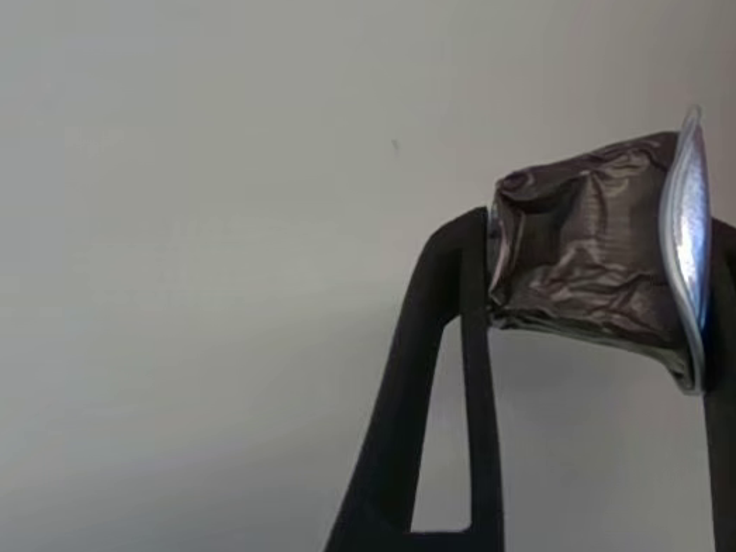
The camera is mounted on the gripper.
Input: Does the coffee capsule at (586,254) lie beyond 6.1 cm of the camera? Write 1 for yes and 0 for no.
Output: 1
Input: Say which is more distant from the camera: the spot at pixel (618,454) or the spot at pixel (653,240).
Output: the spot at pixel (618,454)
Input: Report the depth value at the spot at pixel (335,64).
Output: around 18.9 cm
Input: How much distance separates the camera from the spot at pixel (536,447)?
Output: around 16.8 cm
